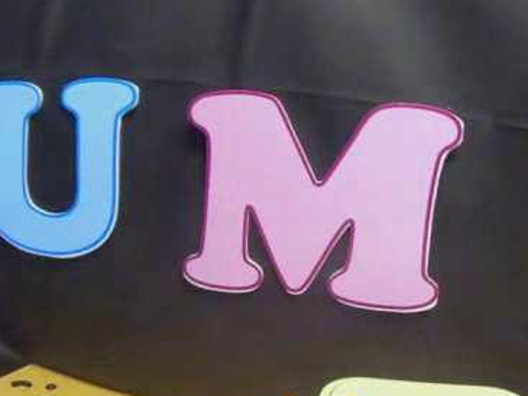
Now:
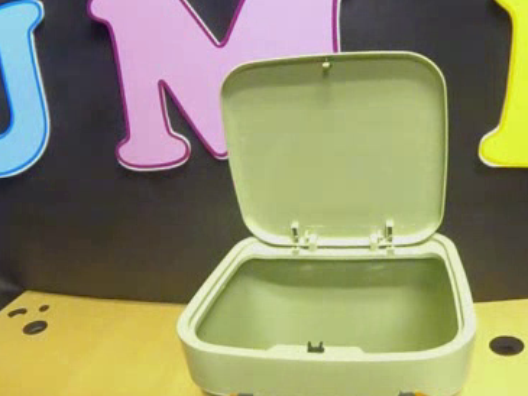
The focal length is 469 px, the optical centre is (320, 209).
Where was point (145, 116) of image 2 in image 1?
[223, 237]
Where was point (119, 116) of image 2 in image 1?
[195, 230]
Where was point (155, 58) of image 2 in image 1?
[248, 182]
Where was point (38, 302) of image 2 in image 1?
[45, 379]
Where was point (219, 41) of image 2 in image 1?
[318, 179]
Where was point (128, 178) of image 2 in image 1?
[188, 292]
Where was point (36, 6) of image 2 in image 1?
[131, 90]
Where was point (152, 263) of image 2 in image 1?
[187, 373]
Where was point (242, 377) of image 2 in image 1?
out of view
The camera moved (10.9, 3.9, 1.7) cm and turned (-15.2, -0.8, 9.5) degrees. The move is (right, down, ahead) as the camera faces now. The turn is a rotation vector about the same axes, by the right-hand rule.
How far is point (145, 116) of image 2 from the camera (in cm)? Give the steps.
Same point in image 1: (223, 237)
Lens distortion: too large to triangulate
Estimated depth ≈ 58.9 cm
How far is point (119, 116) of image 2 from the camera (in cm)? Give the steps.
Same point in image 1: (195, 230)
Lens distortion: too large to triangulate
Estimated depth ≈ 59.3 cm
